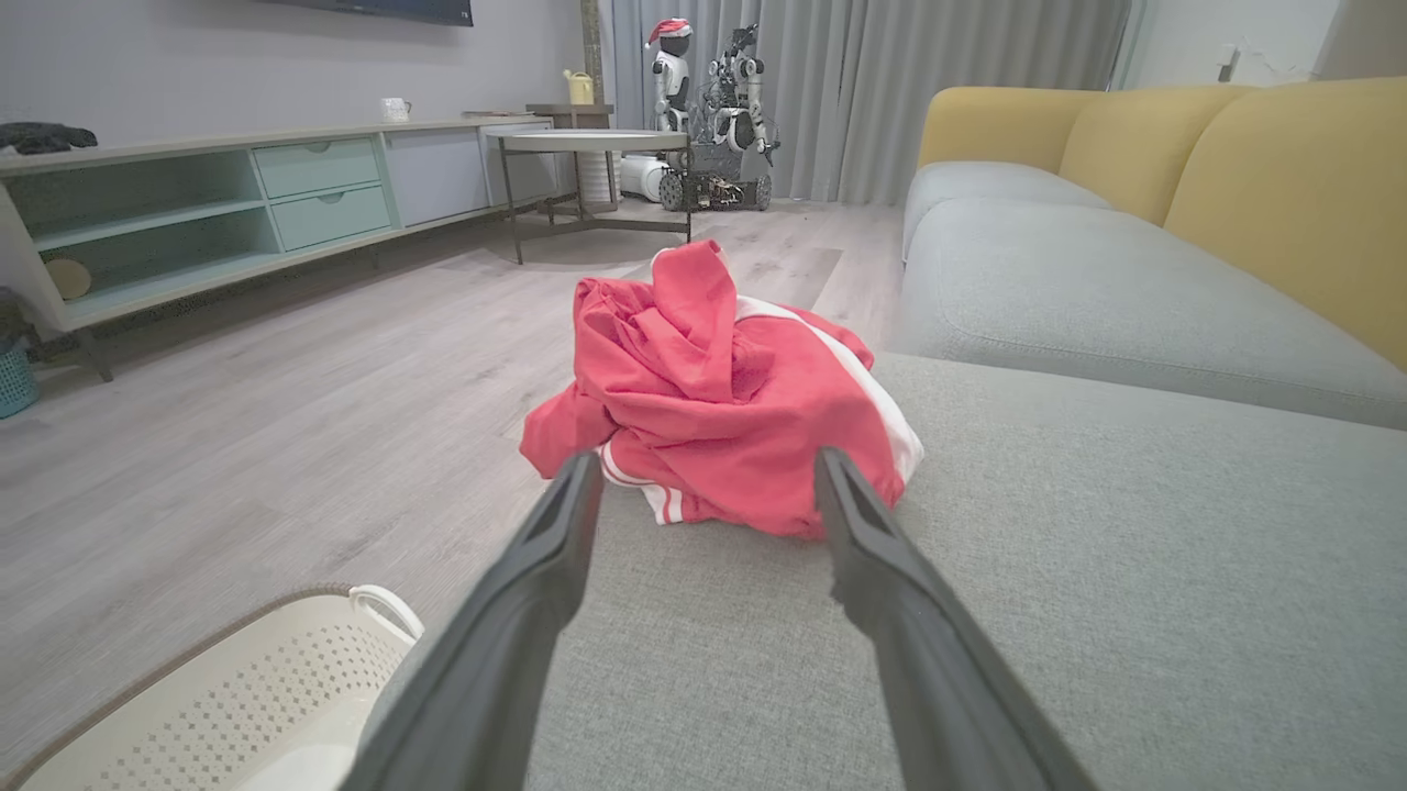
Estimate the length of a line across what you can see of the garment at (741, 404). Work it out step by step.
Real size: about 19.0 cm
Endpoints: (576, 337), (910, 474)
Size in pixels = sqrt((910 - 576)^2 + (474 - 337)^2) = 361 px
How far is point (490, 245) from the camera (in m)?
2.382
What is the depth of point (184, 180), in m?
1.487
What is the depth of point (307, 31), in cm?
176.1
